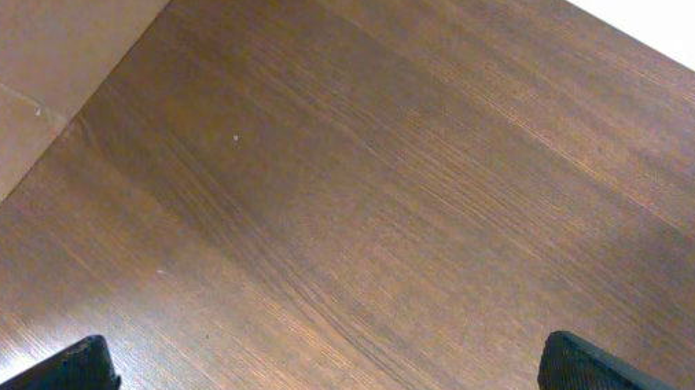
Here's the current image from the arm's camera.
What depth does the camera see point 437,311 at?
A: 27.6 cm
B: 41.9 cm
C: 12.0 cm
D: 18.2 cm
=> B
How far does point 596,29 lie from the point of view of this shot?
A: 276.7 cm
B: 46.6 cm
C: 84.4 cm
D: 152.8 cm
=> B
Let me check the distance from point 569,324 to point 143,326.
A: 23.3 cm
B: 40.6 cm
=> B
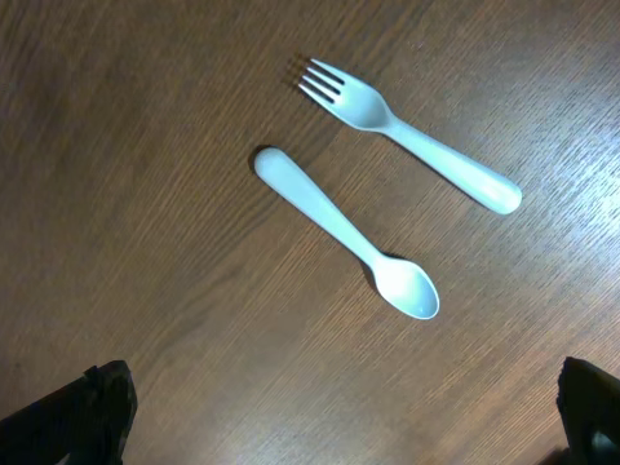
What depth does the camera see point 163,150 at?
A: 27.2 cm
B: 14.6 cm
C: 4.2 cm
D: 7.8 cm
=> A
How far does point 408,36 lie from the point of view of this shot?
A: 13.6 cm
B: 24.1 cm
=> B
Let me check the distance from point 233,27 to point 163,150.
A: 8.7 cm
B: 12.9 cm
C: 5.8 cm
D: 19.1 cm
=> A
